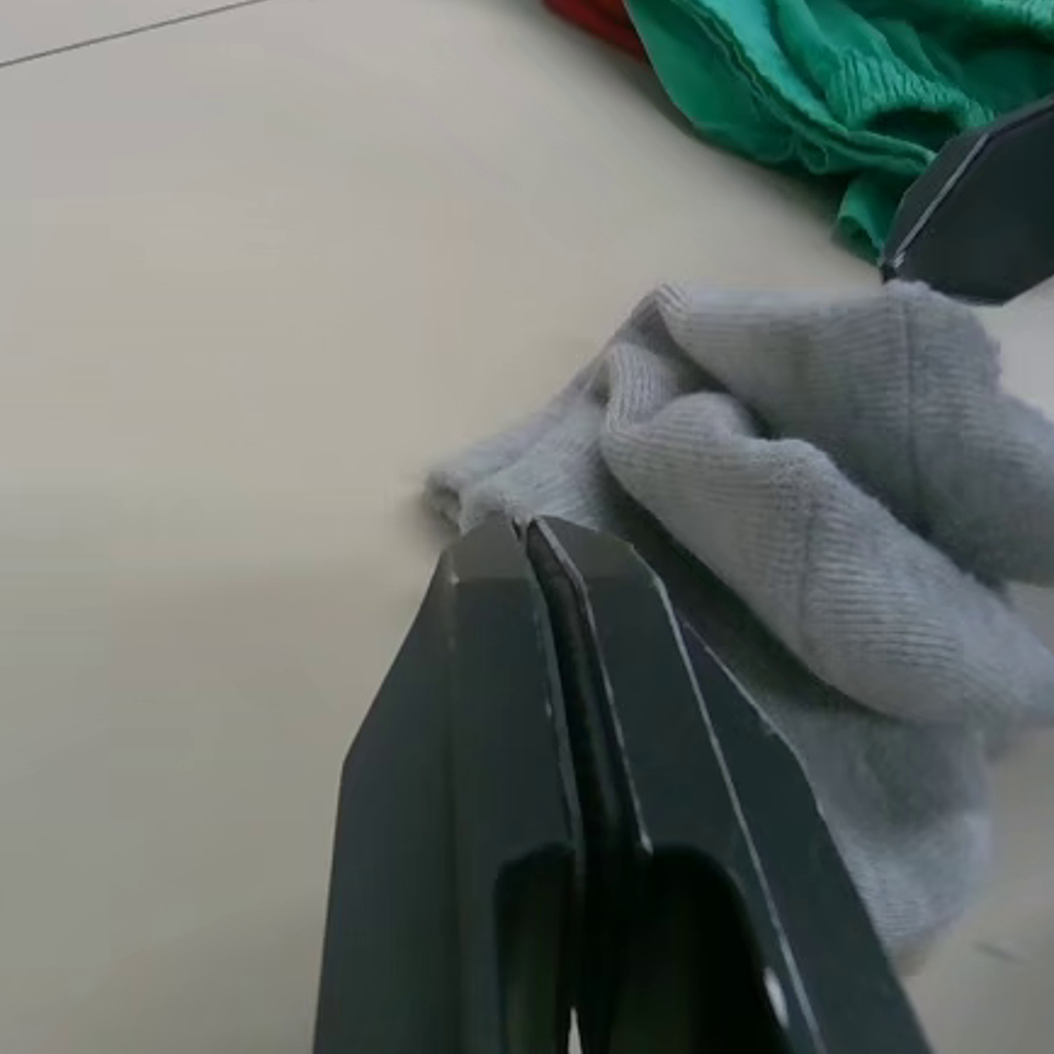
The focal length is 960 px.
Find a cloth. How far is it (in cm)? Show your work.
Pixel: (834, 448)
Endpoints: (621, 331), (1030, 729)
Span in pixels = √((1030 - 621)² + (729 - 331)²) = 571 px
Actual span ≈ 8.6 cm
Distance from the camera = focal length × actual span / span in pixels = 960 × 8.6 / 571 = 14.5 cm
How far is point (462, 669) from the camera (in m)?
0.067
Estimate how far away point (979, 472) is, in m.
0.127
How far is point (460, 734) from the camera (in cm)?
6.3
